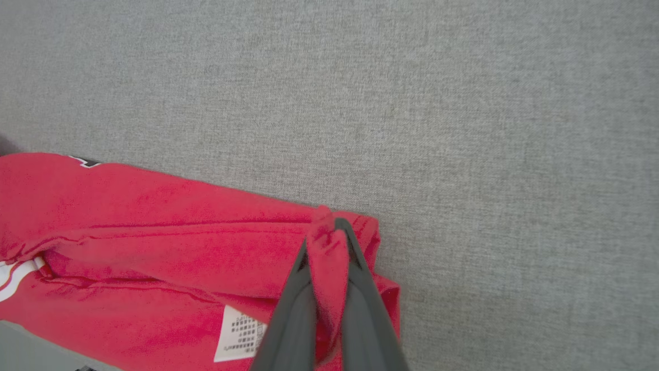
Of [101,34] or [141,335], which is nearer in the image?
[141,335]

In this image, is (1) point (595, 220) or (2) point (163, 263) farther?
(2) point (163, 263)

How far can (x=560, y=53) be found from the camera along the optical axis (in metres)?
0.13

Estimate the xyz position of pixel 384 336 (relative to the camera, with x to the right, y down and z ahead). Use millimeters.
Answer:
(11, 31, 55)

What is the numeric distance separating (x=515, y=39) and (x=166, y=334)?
0.760ft

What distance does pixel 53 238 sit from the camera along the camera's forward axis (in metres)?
0.17

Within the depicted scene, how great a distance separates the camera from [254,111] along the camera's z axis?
6.48 inches

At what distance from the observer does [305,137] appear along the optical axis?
0.15m

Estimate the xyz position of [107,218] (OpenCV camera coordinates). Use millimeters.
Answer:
(-139, 20, 169)

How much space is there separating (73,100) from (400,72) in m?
0.25

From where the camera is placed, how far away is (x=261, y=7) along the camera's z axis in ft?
0.59

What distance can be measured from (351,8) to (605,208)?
0.16 m

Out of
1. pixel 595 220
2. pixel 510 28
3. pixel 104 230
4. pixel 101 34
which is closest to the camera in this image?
pixel 595 220

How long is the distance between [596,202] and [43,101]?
0.38 m

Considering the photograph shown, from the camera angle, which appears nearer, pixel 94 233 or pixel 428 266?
pixel 428 266

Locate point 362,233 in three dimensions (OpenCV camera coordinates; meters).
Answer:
(0.016, 0.023, 0.129)

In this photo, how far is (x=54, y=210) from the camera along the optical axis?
181mm

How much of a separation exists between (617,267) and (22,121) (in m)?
0.42

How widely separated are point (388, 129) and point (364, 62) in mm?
40

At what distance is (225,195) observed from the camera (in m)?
0.16

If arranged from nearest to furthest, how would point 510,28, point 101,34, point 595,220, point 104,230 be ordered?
point 595,220 < point 510,28 < point 104,230 < point 101,34

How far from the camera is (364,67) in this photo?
0.15m

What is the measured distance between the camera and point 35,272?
0.588 ft
